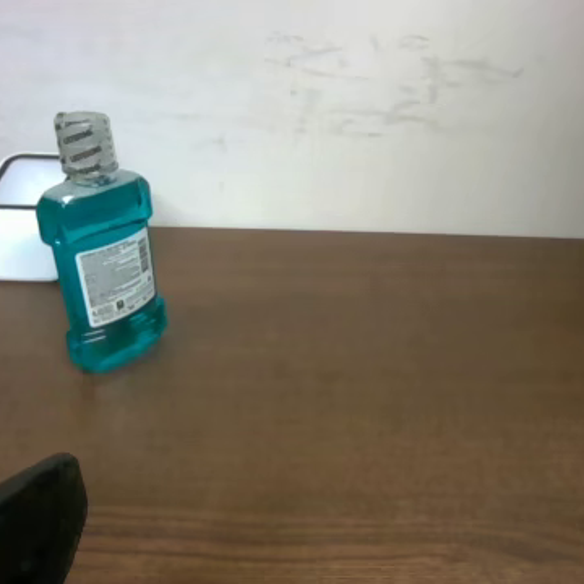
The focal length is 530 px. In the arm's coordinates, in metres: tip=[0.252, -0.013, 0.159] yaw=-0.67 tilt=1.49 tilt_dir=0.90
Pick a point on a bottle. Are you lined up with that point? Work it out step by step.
Bottle: pixel (94, 210)
Where the gripper would land, going straight down: below the picture
Error right in the picture ≈ -0.155 m
Error up in the picture ≈ 0.250 m
Picture right, in the arm's axes = (cos(yaw), sin(yaw)) = (cos(-0.67), sin(-0.67)) = (0.784, -0.621)
Picture up, in the arm's axes = (-sin(yaw), cos(yaw)) = (0.621, 0.784)
Move = error right · picture right + error up · picture up = -0.155 · (0.784, -0.621) + 0.250 · (0.621, 0.784) = (0.034, 0.292) m
Target = tip + move = (0.252, -0.013) + (0.034, 0.292) = (0.286, 0.279) m
Distance to move = √(0.034² + 0.292²) = 0.294 m
Lined up (within 0.02 m)? 0.294 ≥ 0.02, so no
